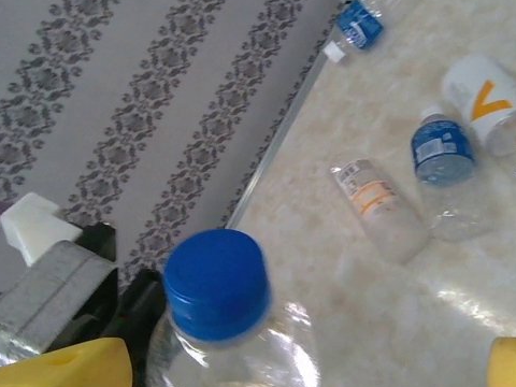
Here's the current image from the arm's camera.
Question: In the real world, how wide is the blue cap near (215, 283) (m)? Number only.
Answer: 0.029

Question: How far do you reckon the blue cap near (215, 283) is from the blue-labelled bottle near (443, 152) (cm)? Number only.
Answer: 36.5

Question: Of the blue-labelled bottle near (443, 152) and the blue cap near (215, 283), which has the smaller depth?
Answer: blue cap

